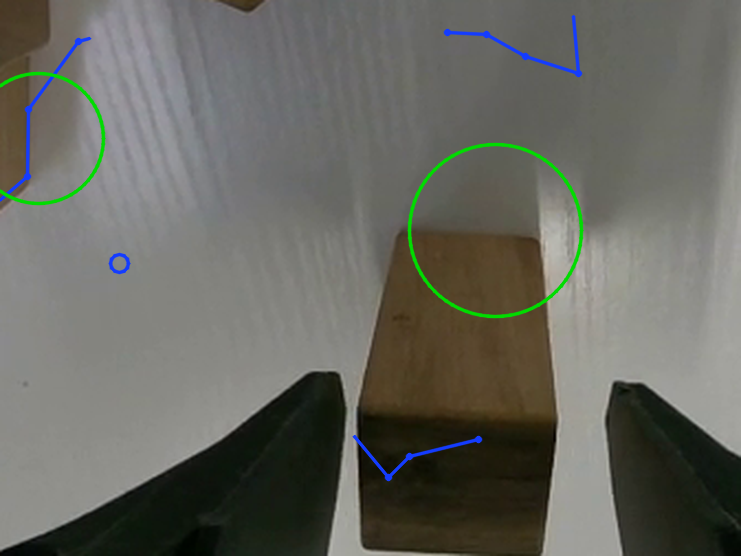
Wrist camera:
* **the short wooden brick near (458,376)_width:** 1.1 inches
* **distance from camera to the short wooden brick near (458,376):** 5.2 inches
